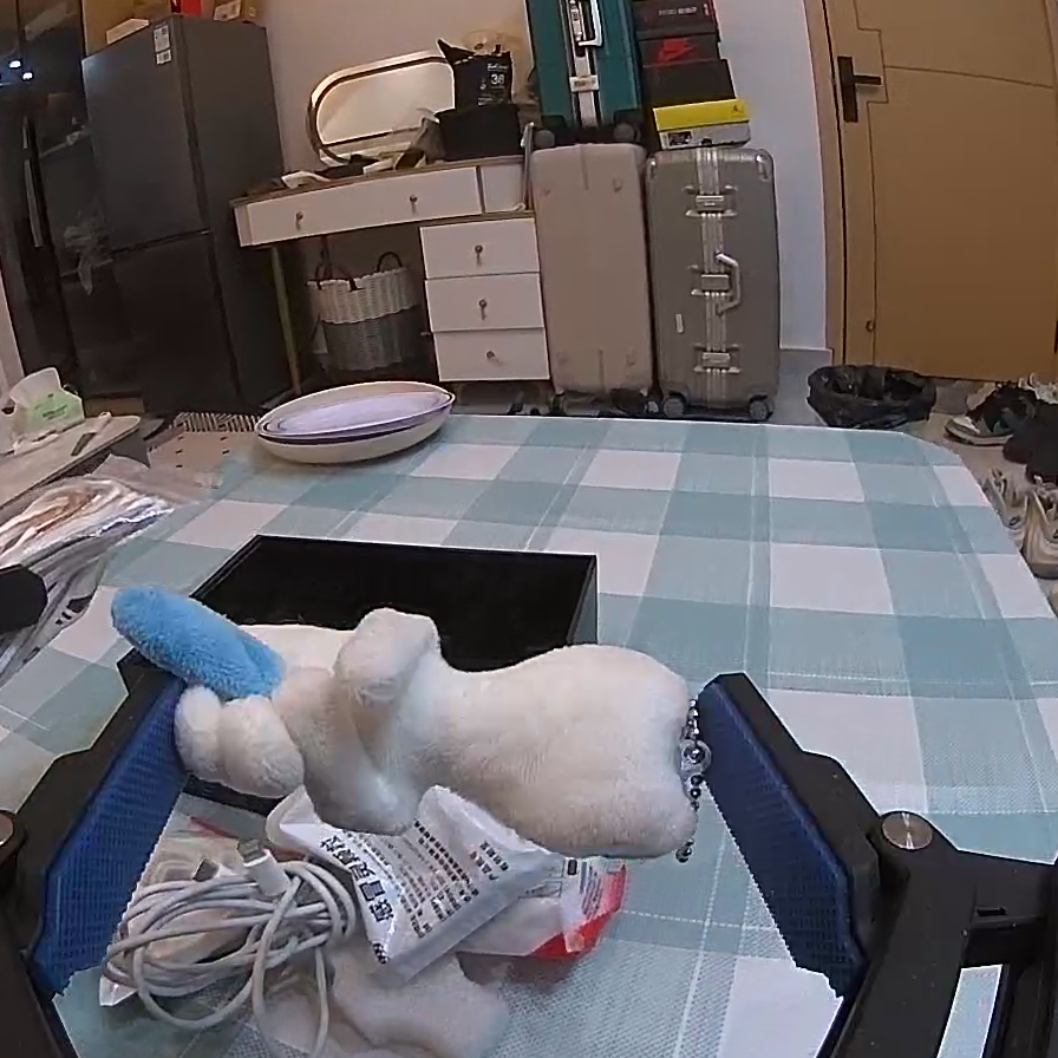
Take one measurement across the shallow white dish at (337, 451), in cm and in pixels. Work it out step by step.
True size ≈ 15.4 cm
Edges: (272, 454), (437, 431)
Size in the image = √((437 - 272)² + (454 - 431)²) = 167 px
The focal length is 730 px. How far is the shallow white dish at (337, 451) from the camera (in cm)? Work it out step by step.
Depth = focal length × true size / size in the image = 730 × 15.4 / 167 = 67.3 cm
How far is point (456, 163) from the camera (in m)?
1.882
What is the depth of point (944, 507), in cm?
45.0
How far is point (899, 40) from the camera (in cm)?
159.3
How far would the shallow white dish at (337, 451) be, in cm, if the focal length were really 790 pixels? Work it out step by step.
Depth = focal length × true size / size in the image = 790 × 15.4 / 167 = 72.9 cm
